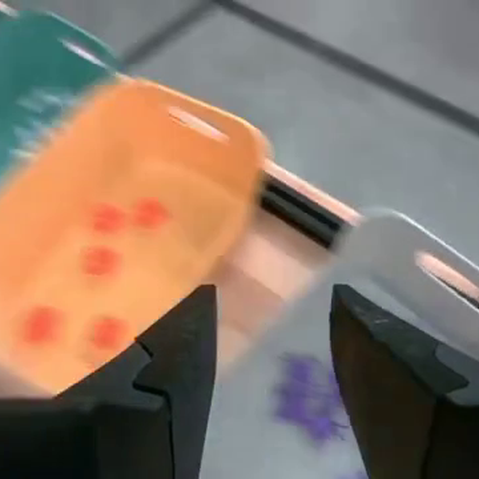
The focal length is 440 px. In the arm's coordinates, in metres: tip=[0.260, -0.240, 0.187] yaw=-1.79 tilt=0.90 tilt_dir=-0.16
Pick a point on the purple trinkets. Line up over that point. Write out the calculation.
Purple trinkets: at (305, 394)
Where the gripper would land: (280, 424)
Error right in the picture ≈ 0.016 m
Error up in the picture ≈ 0.018 m
Picture right, in the arm's axes = (cos(yaw), sin(yaw)) = (cos(-1.79), sin(-1.79)) = (-0.217, -0.976)
Picture up, in the arm's axes = (-sin(yaw), cos(yaw)) = (0.976, -0.217)
Move = error right * picture right + error up * picture up = 0.016 * (-0.217, -0.976) + 0.018 * (0.976, -0.217) = (0.014, -0.020) m
Goal = tip + move = (0.260, -0.240) + (0.014, -0.020) = (0.274, -0.260) m
Length of the move = sqrt(0.014^2 + (-0.020)^2) = 0.024 m
Lined up before moving (within 0.02 m)? 0.024 >= 0.02, so no
